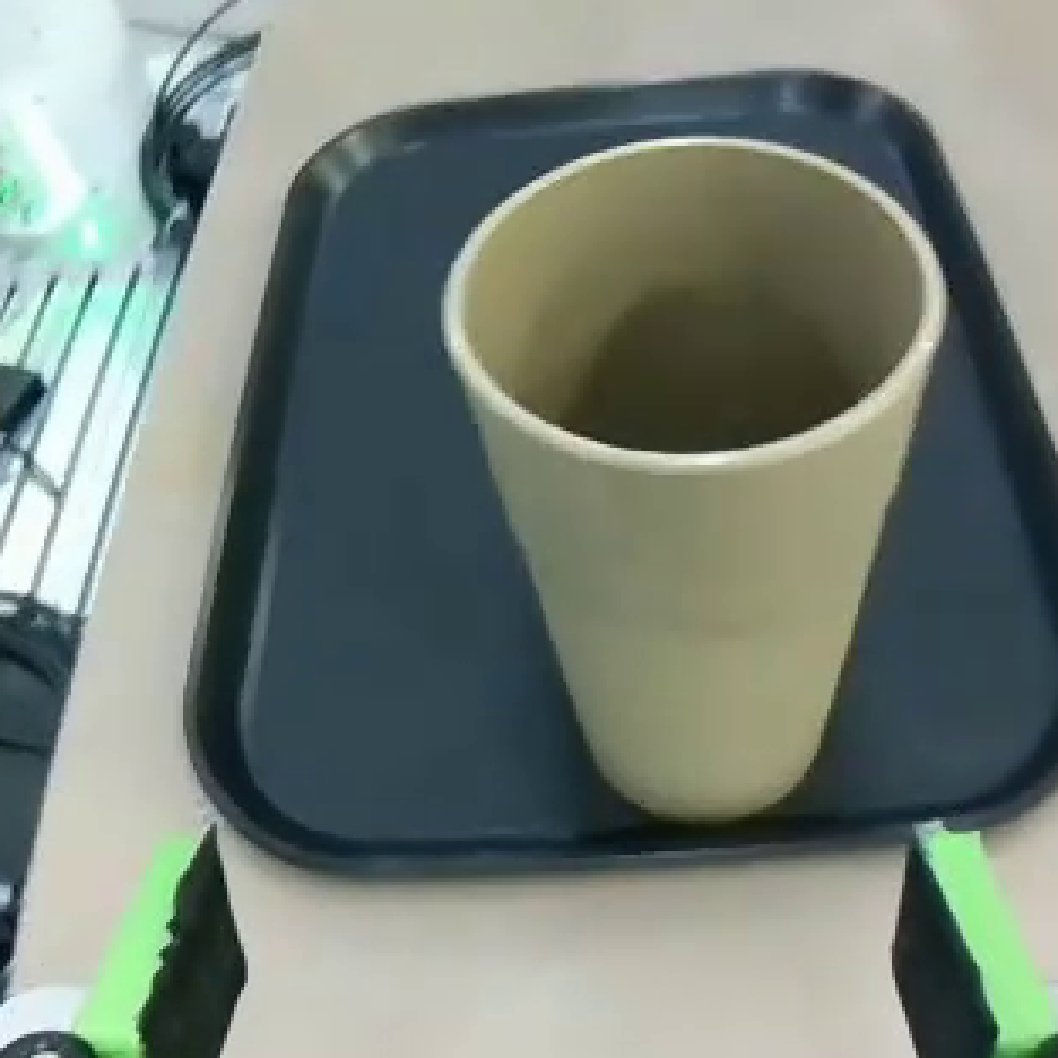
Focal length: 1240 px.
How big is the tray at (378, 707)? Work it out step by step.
Actual size ≈ 26.1 cm
Edges: (225, 510), (1049, 439)
Size in pixels = √((1049 - 225)² + (510 - 439)²) = 827 px
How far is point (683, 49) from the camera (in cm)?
54.3
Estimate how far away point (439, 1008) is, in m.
0.296
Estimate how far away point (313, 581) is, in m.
0.381
